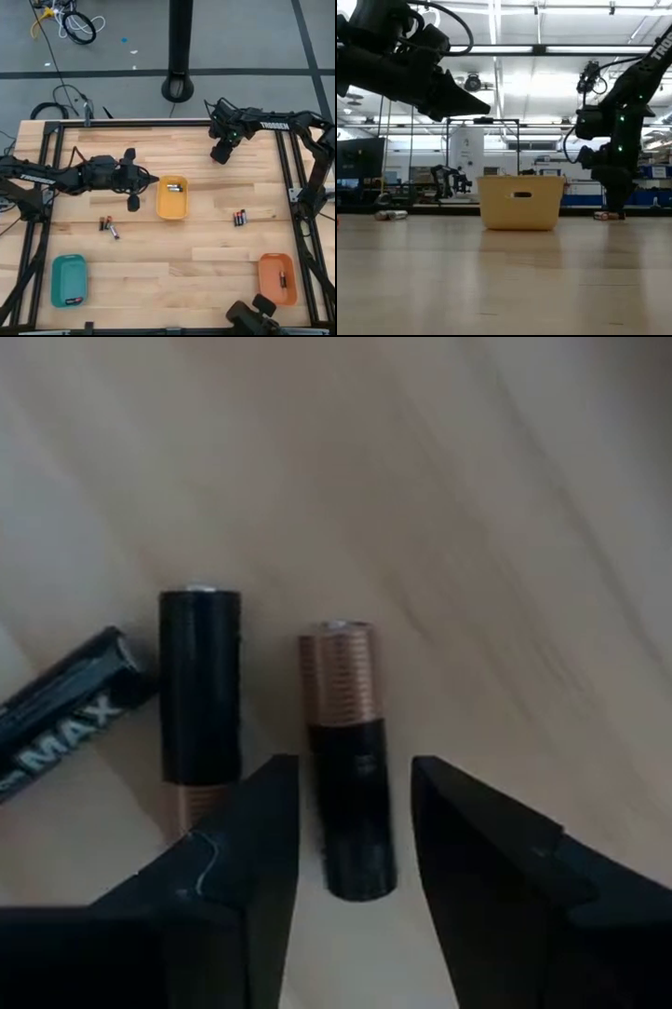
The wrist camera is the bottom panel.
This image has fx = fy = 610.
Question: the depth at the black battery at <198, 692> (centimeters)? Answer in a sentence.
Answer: From where the picture was taken, the black battery at <198, 692> is about 10.0 centimeters away.

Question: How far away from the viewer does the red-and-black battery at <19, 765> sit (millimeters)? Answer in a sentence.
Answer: Measured from the camera, the red-and-black battery at <19, 765> is 98 millimeters away.

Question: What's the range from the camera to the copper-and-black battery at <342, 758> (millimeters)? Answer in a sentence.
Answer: From where the picture was taken, the copper-and-black battery at <342, 758> is about 110 millimeters away.

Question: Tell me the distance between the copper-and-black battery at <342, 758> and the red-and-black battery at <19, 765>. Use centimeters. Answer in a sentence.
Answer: The vector from the copper-and-black battery at <342, 758> to the red-and-black battery at <19, 765> has a length of 5.5 centimeters.

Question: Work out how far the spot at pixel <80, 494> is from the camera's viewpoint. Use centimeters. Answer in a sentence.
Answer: The distance from the camera to the spot at pixel <80, 494> is 10.5 centimeters.

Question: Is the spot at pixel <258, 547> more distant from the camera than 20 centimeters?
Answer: nope

